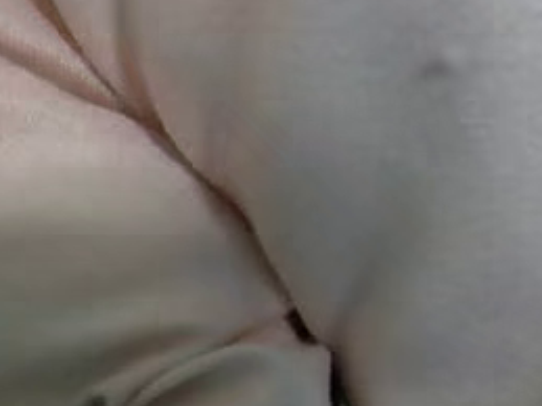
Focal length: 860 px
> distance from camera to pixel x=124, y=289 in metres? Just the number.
0.071
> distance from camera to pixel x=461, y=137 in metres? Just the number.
0.062
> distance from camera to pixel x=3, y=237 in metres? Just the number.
0.069
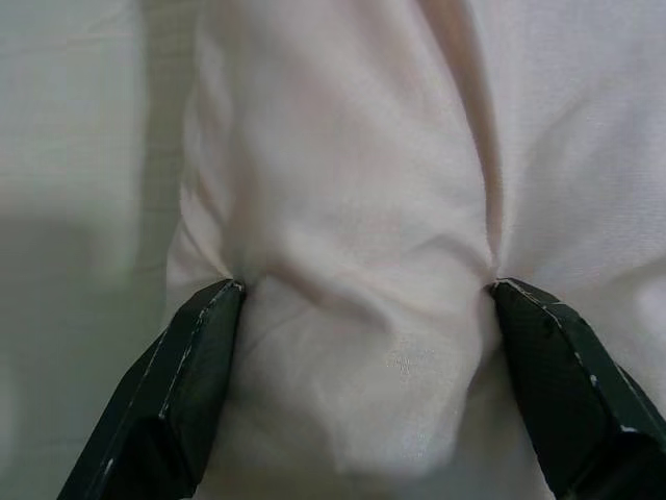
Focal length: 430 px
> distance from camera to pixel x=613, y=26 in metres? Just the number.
0.102
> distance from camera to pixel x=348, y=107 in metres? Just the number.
0.088
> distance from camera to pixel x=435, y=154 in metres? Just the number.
0.093
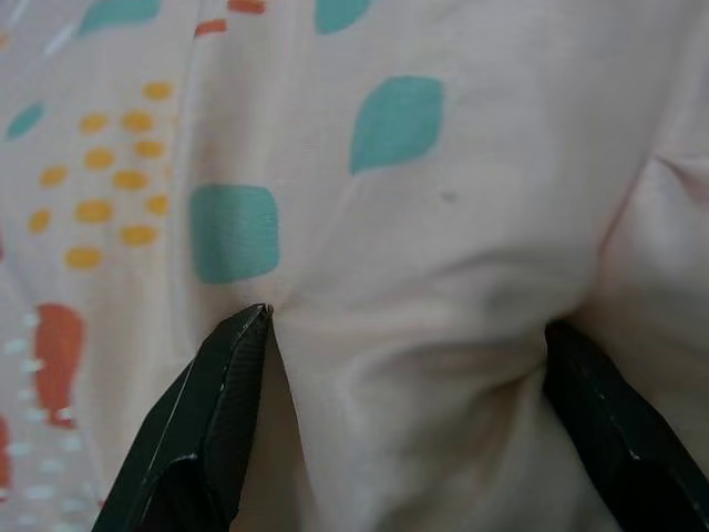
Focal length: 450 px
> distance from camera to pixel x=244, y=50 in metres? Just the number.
0.110
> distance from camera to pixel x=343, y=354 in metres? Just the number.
0.079
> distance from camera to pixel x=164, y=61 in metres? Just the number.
0.125
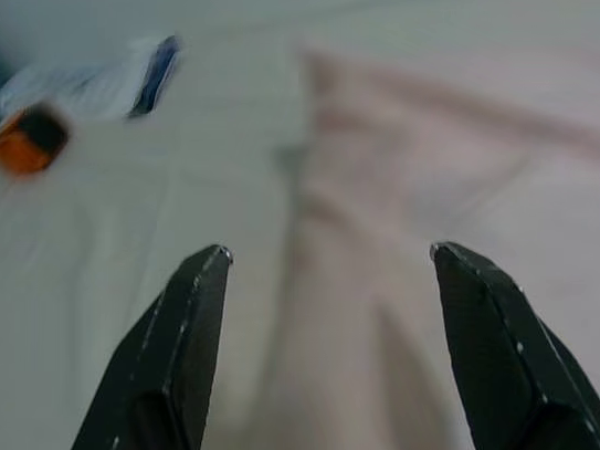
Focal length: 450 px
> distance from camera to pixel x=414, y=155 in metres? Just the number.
0.196
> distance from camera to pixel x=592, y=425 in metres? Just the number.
0.063
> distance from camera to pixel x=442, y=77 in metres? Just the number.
0.214
